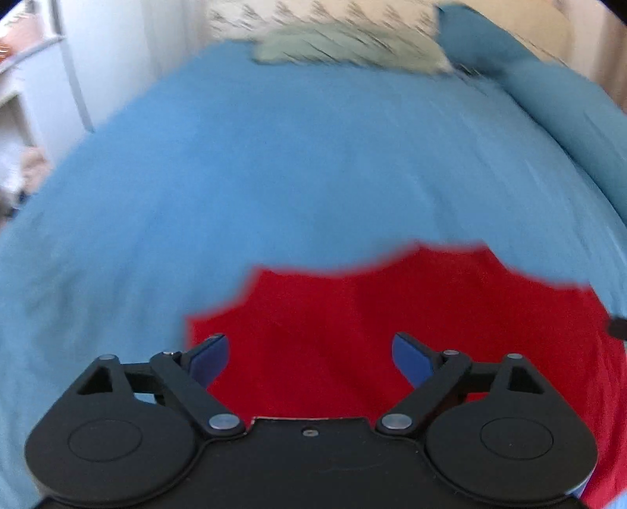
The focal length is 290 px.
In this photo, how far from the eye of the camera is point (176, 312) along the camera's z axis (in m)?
0.231

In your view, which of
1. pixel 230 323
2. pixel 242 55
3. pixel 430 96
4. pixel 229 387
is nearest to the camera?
pixel 229 387

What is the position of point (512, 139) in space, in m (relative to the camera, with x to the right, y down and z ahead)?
(0.428, -0.287, 0.465)

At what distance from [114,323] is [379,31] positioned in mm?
1115

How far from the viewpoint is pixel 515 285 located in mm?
241

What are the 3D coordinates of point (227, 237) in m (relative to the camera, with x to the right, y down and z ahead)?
(-0.085, -0.036, 0.283)

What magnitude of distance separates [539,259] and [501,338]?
0.470 ft

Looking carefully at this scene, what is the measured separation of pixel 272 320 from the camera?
0.740ft

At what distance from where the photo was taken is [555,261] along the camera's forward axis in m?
0.267

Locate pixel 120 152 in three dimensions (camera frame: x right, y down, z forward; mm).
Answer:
(-334, -210, 395)

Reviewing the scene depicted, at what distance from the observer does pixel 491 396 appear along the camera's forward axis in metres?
0.064

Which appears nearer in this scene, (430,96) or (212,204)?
(212,204)

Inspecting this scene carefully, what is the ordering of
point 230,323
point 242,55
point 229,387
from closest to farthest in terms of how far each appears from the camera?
1. point 229,387
2. point 230,323
3. point 242,55

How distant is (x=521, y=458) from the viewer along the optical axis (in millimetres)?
40

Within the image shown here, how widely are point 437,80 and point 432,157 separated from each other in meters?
0.552

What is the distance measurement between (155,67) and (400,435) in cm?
142.7

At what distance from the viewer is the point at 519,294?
235 millimetres

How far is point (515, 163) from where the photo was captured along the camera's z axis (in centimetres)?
40.2

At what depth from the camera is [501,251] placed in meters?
0.276

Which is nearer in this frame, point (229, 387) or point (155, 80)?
point (229, 387)

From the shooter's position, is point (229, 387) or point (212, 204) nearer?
point (229, 387)

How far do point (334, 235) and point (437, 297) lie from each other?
116mm

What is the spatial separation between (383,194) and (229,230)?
0.181 meters
